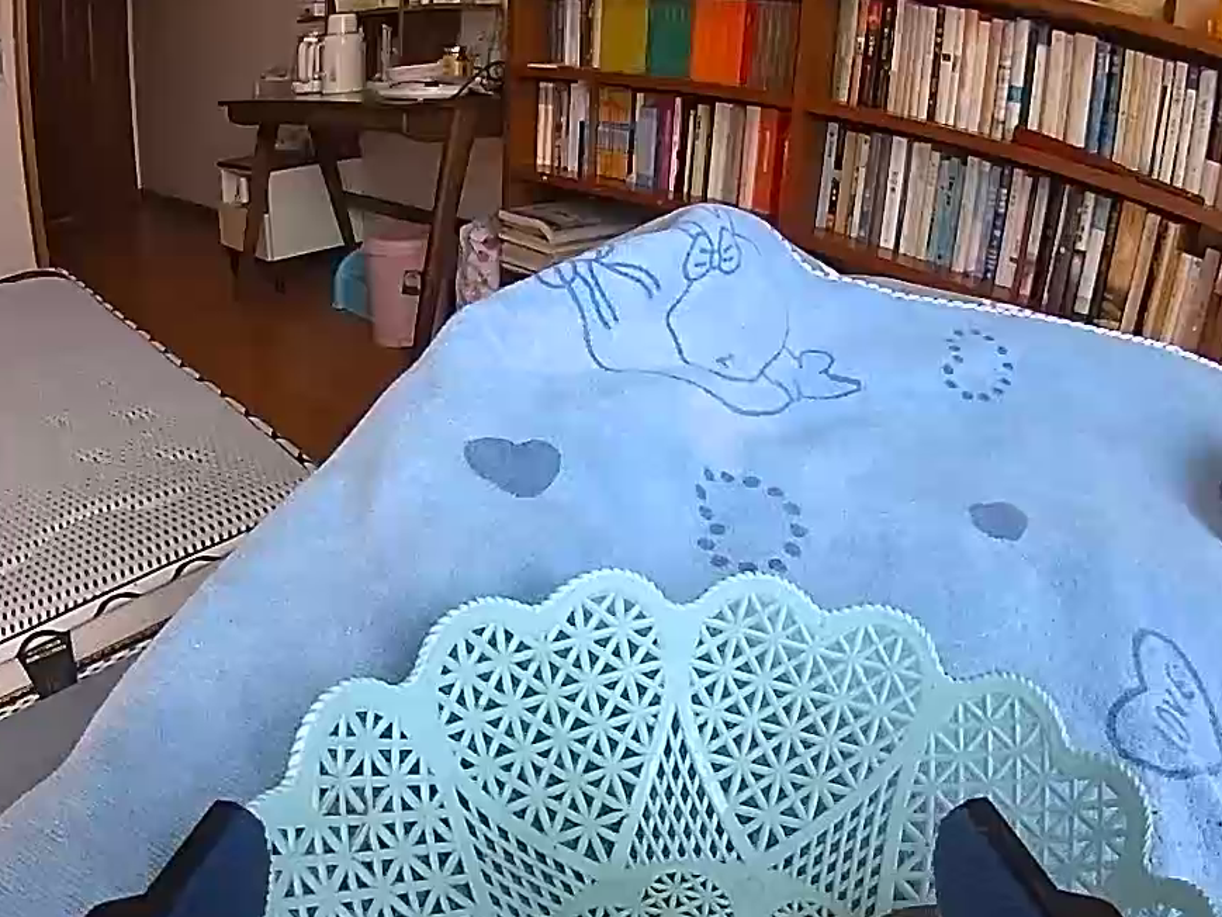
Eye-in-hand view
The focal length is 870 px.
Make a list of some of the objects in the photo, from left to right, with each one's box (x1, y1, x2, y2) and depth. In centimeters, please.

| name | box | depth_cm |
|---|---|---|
| light blue plastic basket | [332, 246, 370, 319] | 260.8 |
| pink trash bin | [363, 224, 427, 347] | 236.4 |

